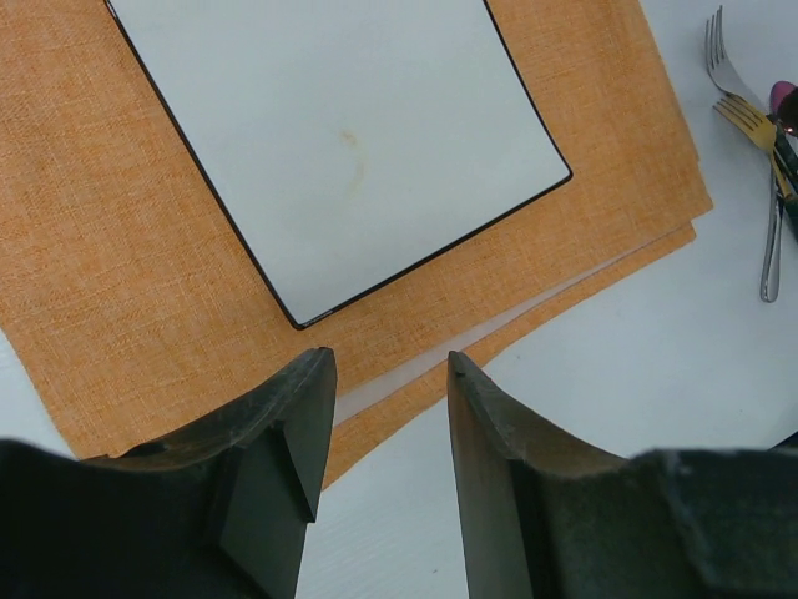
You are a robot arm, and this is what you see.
gripper has to go right for the square white black-rimmed plate at pixel (x=362, y=134)?
(A) Yes (B) No
=> B
From the camera, how far is the placemat at pixel (x=142, y=321)?
(A) 0.28 m (B) 1.26 m (C) 0.46 m (D) 0.76 m
=> A
What is the remaining forward travel for the fingers to reach the square white black-rimmed plate at pixel (x=362, y=134)?
(A) 0.40 m (B) 0.20 m
=> B
For the placemat at pixel (x=142, y=321), what's the left/right correction for the gripper?
(A) left: 0.15 m (B) right: 0.15 m
=> A
